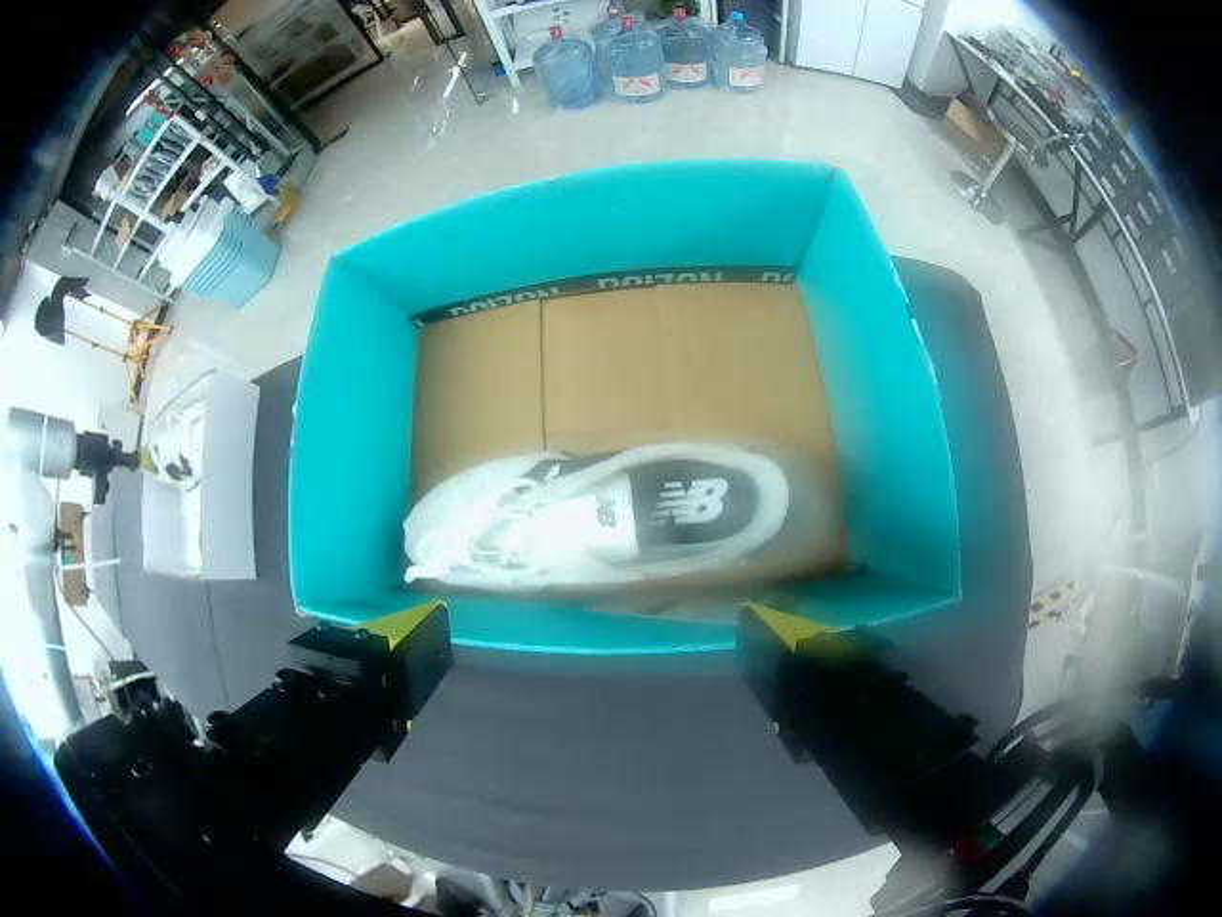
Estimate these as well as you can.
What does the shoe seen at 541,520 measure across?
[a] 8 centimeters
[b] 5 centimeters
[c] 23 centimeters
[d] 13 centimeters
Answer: a
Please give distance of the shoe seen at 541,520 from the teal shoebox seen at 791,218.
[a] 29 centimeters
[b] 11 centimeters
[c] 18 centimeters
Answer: a
